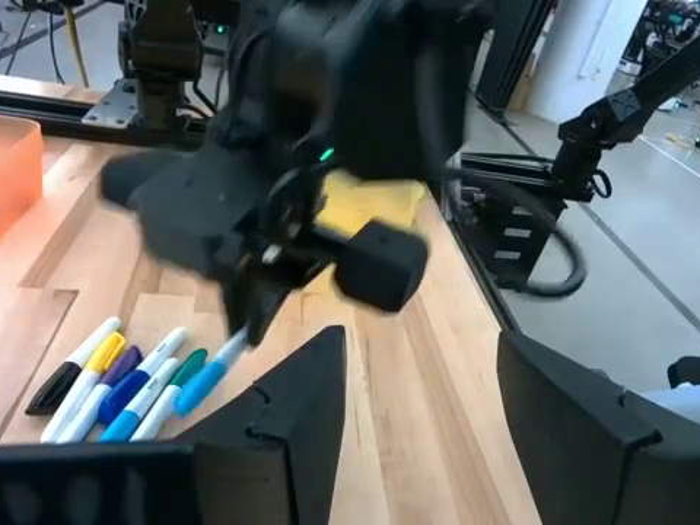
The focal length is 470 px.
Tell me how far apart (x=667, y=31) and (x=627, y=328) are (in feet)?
11.526

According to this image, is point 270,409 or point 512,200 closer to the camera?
point 270,409

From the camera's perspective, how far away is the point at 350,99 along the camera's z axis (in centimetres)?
16.7

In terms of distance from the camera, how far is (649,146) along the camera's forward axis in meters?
4.625

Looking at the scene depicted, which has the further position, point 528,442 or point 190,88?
point 190,88

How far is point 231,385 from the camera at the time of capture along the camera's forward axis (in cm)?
33.9

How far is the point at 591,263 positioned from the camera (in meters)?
2.473

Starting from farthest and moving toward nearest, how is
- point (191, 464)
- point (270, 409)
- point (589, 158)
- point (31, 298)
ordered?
point (589, 158)
point (31, 298)
point (270, 409)
point (191, 464)

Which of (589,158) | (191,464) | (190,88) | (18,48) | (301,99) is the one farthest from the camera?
(18,48)

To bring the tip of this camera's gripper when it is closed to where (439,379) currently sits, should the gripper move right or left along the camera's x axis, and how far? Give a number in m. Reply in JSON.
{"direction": "right", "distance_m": 0.054}

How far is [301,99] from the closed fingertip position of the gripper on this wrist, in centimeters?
13.7

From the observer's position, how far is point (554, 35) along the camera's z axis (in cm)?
360.0

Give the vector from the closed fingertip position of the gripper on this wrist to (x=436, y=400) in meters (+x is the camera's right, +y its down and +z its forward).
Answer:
(0.048, 0.085, 0.247)

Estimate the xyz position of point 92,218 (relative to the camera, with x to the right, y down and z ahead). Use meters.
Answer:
(-0.247, -0.043, 0.473)

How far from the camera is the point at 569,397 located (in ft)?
0.233

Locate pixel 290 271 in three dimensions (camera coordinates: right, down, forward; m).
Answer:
(-0.032, 0.005, 0.263)

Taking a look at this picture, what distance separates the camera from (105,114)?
0.613 metres

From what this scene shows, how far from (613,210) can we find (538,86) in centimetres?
133.2

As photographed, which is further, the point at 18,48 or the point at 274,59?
the point at 18,48

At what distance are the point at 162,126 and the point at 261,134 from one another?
1.421ft

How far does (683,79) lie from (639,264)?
7.536 ft

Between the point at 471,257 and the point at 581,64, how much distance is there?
3.887m

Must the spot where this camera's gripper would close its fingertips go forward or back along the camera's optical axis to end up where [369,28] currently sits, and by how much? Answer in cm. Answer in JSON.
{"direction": "forward", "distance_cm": 5.0}

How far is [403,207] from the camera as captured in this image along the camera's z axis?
525 millimetres

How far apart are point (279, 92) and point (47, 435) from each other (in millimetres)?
234

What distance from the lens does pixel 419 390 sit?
0.361 m

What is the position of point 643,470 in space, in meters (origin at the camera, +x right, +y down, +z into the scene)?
(0.036, 0.025, 0.054)
